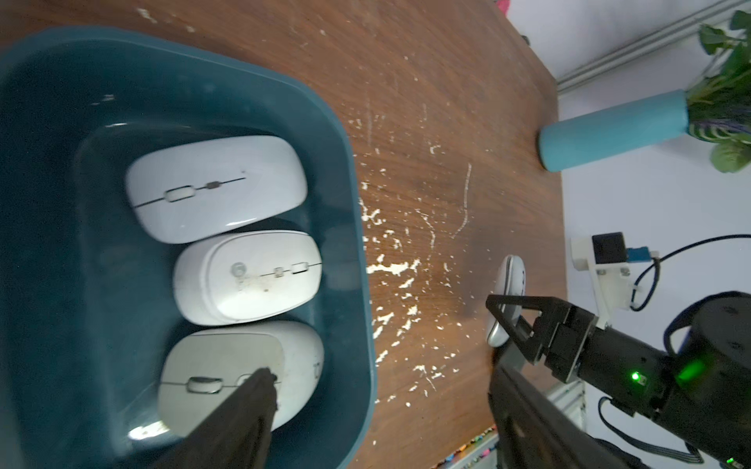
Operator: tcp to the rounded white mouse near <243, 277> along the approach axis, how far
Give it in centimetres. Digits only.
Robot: 7.6
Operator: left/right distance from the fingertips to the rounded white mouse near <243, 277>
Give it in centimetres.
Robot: left: 8.6
